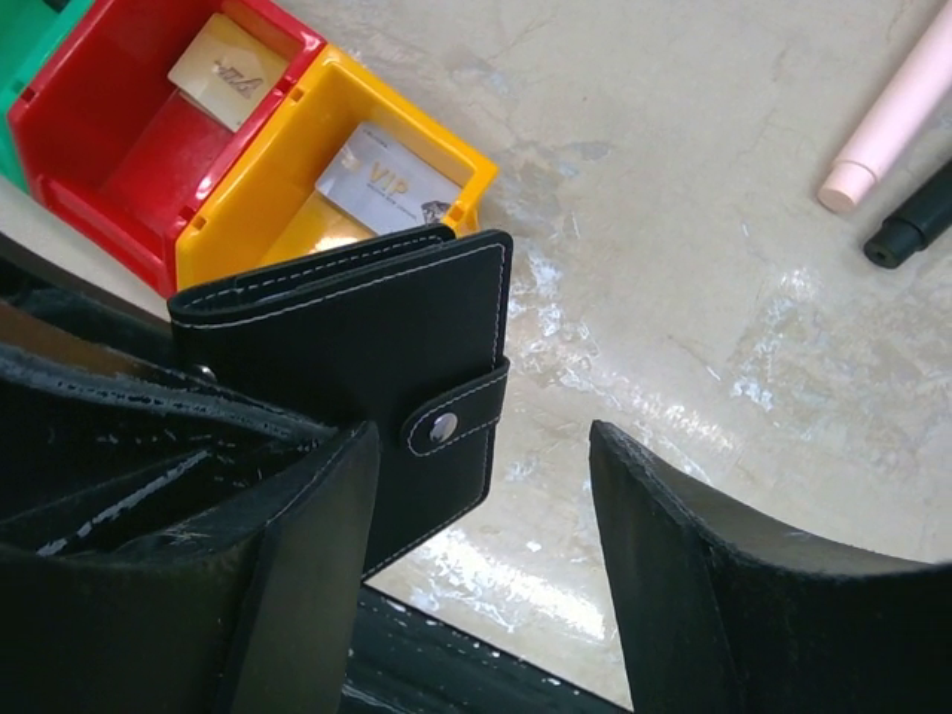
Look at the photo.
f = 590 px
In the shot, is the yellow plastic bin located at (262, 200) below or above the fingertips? Above.
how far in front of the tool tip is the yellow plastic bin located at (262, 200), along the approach 21.3 cm.
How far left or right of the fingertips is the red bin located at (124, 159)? Left 24.7 cm.
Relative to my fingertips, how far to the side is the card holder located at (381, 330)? Left 2.3 cm.
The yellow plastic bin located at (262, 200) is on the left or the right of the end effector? Left.
